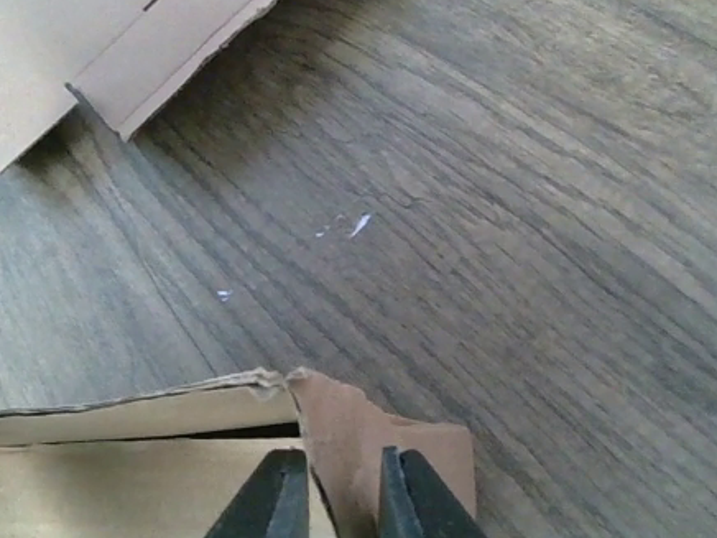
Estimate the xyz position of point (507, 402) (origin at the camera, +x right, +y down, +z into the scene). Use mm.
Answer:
(49, 44, 213)

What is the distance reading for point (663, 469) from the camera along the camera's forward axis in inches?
7.55

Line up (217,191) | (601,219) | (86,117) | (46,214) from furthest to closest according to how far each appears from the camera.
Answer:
(86,117) > (46,214) > (217,191) > (601,219)

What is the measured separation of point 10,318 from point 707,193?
0.301 m

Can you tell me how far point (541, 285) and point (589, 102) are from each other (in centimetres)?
7.8

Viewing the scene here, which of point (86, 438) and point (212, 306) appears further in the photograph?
point (212, 306)

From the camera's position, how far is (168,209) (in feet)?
0.973

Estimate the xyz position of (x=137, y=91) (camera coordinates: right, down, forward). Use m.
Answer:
(-0.118, -0.095, 0.335)

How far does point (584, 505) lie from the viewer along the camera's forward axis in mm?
194

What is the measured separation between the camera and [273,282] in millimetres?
261

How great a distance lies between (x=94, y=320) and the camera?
0.284m

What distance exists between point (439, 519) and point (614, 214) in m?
0.182

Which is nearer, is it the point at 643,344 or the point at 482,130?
the point at 643,344

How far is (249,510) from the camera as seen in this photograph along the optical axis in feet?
0.239

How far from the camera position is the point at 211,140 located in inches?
12.05

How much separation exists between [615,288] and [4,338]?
268mm

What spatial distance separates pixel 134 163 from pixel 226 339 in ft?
0.384

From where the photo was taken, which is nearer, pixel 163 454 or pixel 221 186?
pixel 163 454

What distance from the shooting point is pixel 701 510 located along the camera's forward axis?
0.185 metres

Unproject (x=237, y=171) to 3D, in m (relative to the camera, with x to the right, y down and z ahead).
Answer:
(-0.056, -0.045, 0.293)

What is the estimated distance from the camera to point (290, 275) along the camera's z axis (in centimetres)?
26.0

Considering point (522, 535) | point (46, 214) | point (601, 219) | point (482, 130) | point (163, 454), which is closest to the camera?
point (163, 454)

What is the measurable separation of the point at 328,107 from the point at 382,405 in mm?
140
